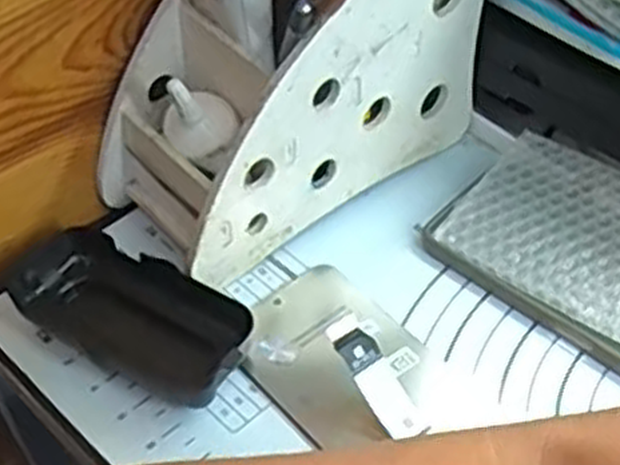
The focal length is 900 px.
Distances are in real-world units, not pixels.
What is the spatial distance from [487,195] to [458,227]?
24 millimetres

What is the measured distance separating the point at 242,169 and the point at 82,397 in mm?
121

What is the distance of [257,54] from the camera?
397 mm

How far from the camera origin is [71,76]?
40.7 centimetres

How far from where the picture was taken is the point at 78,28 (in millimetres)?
395

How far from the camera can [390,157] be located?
467 mm

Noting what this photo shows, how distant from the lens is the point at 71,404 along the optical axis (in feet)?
1.276

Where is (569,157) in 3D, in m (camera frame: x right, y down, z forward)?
(0.134, -0.039, 0.460)

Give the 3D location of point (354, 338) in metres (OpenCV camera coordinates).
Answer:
(0.019, 0.044, 0.373)

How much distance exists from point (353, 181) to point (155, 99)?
4.09 inches

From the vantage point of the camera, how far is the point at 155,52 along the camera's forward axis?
0.422 meters

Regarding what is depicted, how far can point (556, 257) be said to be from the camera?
1.388 ft

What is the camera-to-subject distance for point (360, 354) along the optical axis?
377 mm

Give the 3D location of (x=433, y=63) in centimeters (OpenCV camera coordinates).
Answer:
(6.1, -8.2, 44.3)

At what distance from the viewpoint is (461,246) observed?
0.436 m
